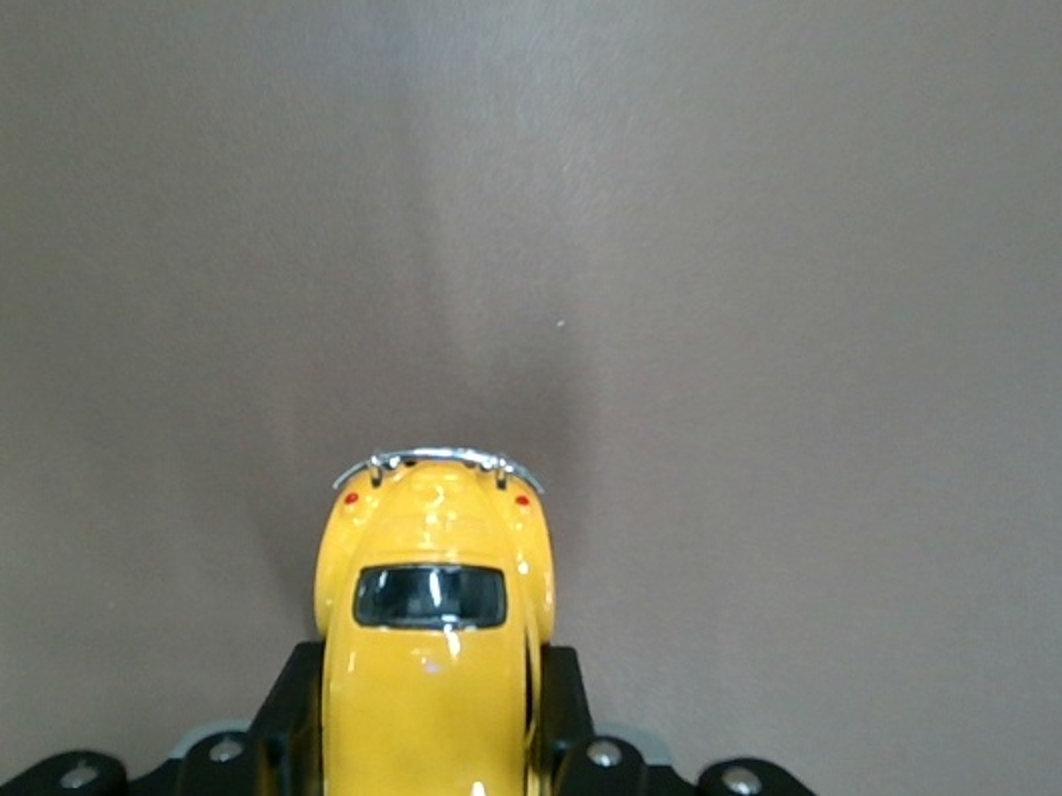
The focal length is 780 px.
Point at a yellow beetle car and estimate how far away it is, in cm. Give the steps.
Pixel: (435, 561)
Edge pixels: (325, 667), (539, 667)
Span in the image = 539 - 325 = 214 px
True span ≈ 3.9 cm
Depth = focal length × true span / span in the image = 780 × 3.9 / 214 = 14.2 cm
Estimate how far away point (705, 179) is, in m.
0.182
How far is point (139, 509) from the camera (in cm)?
17.8
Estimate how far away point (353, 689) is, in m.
0.135
